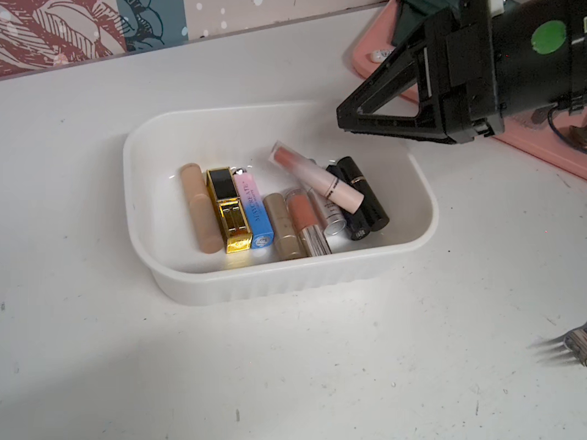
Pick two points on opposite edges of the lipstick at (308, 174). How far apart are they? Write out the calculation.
Actual size ≈ 9.4 cm
Edges: (271, 150), (359, 206)
Size in pixels = sqrt((359 - 271)^2 + (206 - 150)^2) = 104 px
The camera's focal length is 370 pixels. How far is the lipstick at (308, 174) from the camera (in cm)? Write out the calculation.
Depth = focal length * actual size / size in pixels = 370 * 9.4 / 104 = 33.4 cm
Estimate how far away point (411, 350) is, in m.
0.309
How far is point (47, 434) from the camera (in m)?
0.251
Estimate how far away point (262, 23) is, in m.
0.560
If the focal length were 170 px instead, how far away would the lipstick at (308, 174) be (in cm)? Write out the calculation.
Depth = focal length * actual size / size in pixels = 170 * 9.4 / 104 = 15.4 cm
